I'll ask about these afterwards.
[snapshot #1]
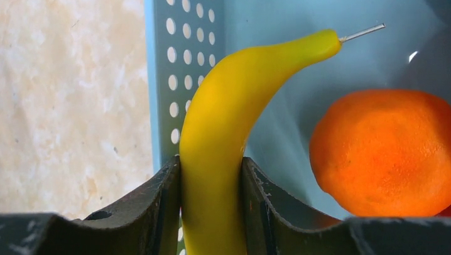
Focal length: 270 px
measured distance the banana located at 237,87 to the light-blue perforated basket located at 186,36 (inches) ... 2.1
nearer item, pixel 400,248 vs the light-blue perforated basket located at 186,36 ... pixel 400,248
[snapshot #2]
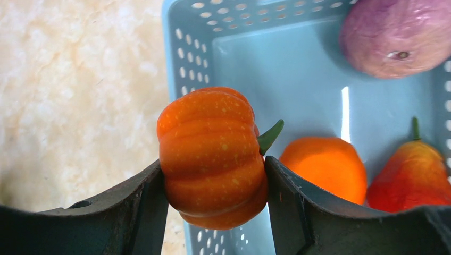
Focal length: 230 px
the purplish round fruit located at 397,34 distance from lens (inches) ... 5.5
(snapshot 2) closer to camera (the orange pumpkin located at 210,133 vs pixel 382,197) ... orange pumpkin located at 210,133
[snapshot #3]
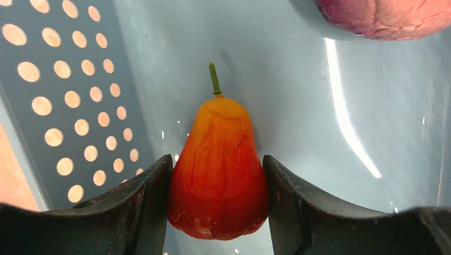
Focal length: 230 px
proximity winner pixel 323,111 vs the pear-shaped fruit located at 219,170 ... pear-shaped fruit located at 219,170
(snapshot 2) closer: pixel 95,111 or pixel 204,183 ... pixel 204,183
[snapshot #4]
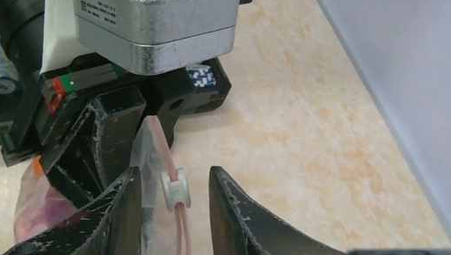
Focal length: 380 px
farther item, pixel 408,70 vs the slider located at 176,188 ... pixel 408,70
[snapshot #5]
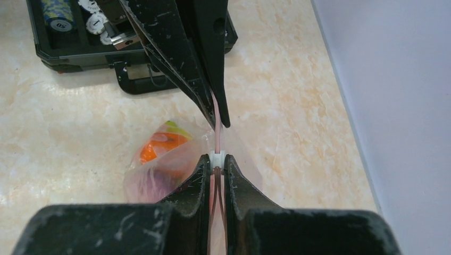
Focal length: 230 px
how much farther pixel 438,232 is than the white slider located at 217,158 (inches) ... 13.0
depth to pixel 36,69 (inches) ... 14.4
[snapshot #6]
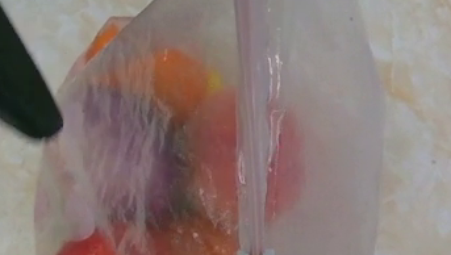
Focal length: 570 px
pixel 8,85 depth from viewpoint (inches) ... 4.8
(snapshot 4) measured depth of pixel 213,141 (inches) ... 21.6
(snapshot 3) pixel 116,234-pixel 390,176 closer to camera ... pixel 116,234
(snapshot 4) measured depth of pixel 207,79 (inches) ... 21.3
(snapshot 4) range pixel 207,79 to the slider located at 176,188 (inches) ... 15.5
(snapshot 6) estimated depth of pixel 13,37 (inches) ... 5.2
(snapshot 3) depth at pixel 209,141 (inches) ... 4.5
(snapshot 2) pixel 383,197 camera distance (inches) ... 6.8
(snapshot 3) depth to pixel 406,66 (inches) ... 4.9
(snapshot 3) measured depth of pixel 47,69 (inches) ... 4.1
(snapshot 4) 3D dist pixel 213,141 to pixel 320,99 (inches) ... 8.8
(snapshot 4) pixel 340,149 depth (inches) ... 24.4
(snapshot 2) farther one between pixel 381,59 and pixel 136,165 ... pixel 136,165
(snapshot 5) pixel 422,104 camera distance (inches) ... 18.3
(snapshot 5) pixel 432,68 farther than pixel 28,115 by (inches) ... 3.8
